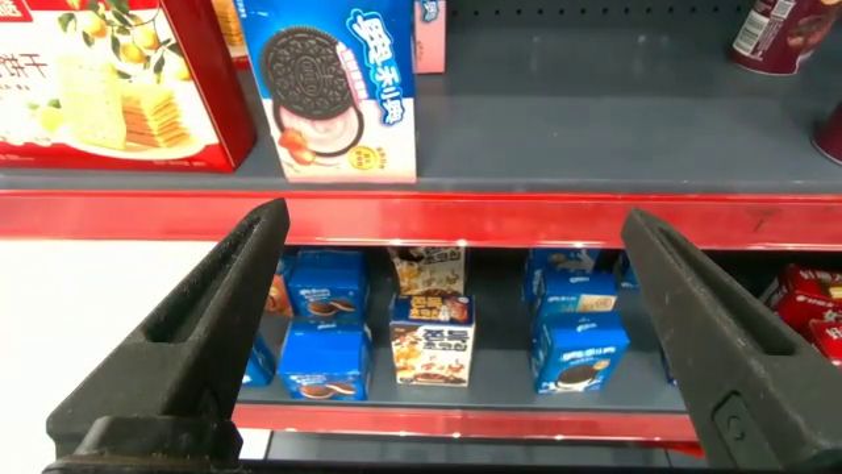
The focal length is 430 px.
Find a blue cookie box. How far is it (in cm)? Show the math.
Pixel: (329, 278)
Opposite edges: (287, 285), (367, 285)
Apparent size = 367 - 287 = 80 px
Physical size: about 11.7 cm
Depth = focal length * physical size / apparent size = 430 * 11.7 / 80 = 62.9 cm
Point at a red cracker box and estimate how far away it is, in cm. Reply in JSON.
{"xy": [124, 99], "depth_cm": 19.9}
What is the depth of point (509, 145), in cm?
27.8
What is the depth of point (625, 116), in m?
0.31
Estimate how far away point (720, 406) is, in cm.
8.3
